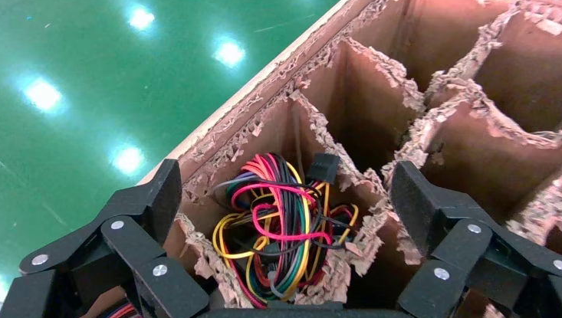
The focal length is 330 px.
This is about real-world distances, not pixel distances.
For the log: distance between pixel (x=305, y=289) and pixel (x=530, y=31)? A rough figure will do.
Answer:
10 inches
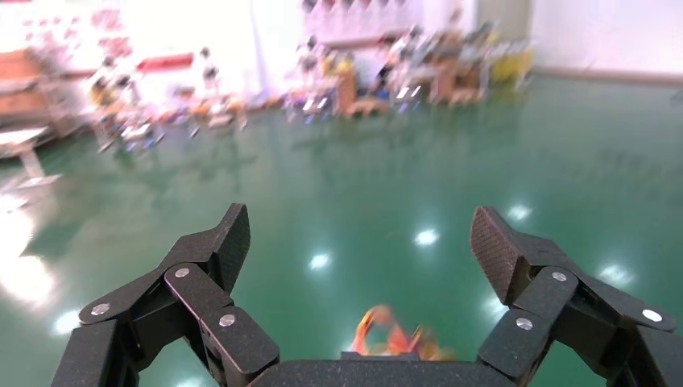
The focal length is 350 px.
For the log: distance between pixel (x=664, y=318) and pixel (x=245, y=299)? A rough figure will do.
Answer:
89 inches
